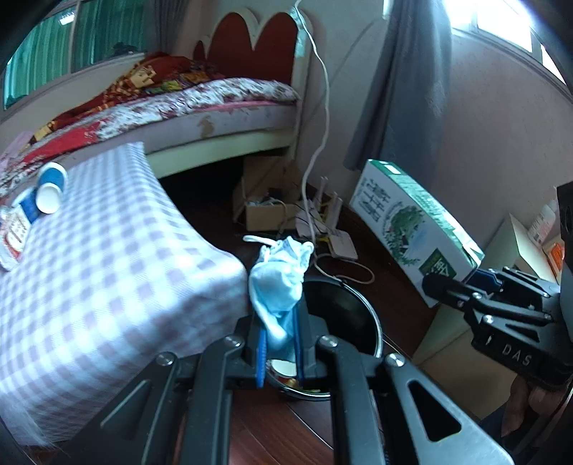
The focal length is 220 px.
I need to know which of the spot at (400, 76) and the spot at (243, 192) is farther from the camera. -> spot at (243, 192)
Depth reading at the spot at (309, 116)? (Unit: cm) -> 86.8
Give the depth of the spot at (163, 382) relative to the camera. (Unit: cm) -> 5.0
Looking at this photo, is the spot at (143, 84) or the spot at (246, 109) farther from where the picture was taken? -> spot at (143, 84)
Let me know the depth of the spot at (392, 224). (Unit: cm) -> 15.8
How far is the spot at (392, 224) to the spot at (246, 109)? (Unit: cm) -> 74.7
